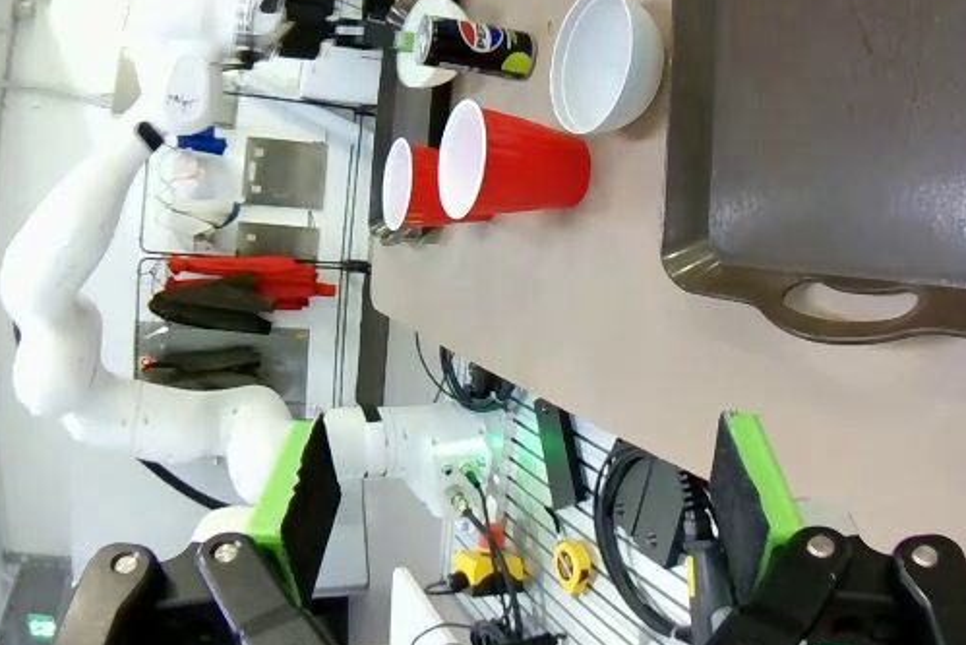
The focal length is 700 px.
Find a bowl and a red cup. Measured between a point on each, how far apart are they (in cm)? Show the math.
Bowl: at (606, 28), depth: about 54.4 cm
Red cup: at (504, 163), depth: about 54.0 cm
Offset in the image plane: about 13.8 cm
Depth offset = 54.4 - 54.0 = 0.4 cm
Straight-line distance = sqrt(offset in the image plane^2 + depth offset^2) = sqrt(13.8^2 + 0.4^2) = 13.8 cm
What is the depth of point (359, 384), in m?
4.537
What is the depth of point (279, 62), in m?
4.235
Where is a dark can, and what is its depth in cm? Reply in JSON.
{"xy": [452, 43], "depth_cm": 65.4}
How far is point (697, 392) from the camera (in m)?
0.446
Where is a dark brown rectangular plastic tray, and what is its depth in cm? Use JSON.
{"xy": [885, 109], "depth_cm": 32.3}
